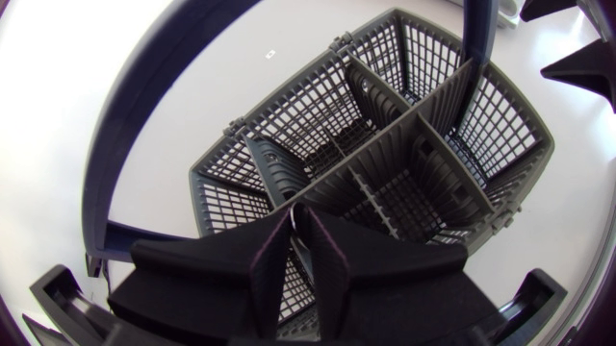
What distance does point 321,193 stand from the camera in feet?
0.419

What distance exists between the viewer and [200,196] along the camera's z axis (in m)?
0.161

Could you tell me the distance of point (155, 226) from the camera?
1.201 ft

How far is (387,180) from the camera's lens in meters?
0.180

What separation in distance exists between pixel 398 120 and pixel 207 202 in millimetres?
150

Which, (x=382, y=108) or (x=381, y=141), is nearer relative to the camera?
(x=381, y=141)

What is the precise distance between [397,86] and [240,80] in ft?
0.912

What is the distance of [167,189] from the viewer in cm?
37.6

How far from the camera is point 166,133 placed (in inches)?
17.68

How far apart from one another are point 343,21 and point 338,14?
26 millimetres

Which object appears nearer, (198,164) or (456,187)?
(456,187)

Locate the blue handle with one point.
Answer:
(135,125)

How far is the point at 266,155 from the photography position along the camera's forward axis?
0.165 metres

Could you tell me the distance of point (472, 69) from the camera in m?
0.097

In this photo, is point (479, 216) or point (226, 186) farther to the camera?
point (226, 186)

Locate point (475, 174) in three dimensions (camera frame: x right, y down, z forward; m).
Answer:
(0.173, 0.017, 0.161)

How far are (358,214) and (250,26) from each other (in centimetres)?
46.0

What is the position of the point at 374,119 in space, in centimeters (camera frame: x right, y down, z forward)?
(6.6, -3.2, 18.1)
